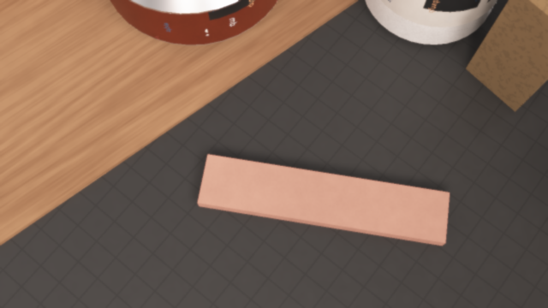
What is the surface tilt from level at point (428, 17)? 90°
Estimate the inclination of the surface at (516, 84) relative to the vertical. 0°
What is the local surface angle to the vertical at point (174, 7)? 45°
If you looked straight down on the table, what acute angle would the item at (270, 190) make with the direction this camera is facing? 80°
